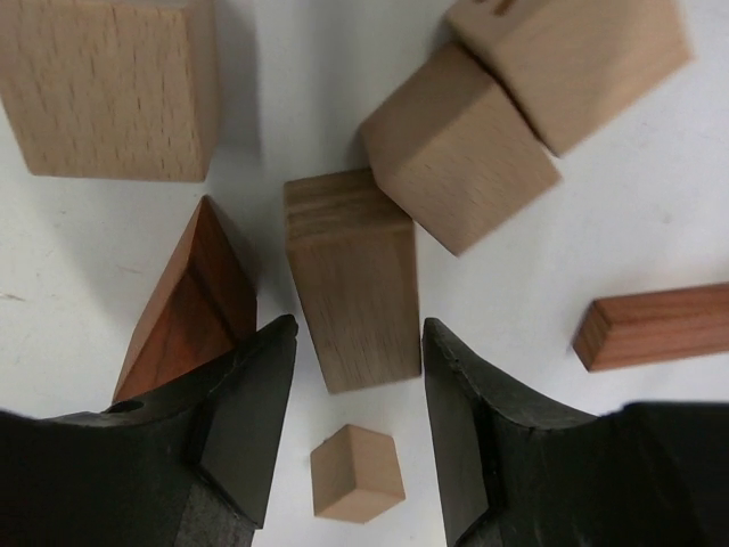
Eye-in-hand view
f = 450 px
Measured from the camera, is the reddish-brown wedge closer or farther than the small tan cube seen at (357, 473)?
=> closer
right or left: where does the reddish-brown wedge have to go to get to the small tan cube seen at (357, 473)?
=> right
Please say whether the small tan cube seen at (357, 473) is too wide for gripper fingers that open to 9 cm.
=> No.
Can you tell me if the oblong tan block seen at (347, 274) is too wide for a gripper that opens to 1.4 cm?
=> Yes.
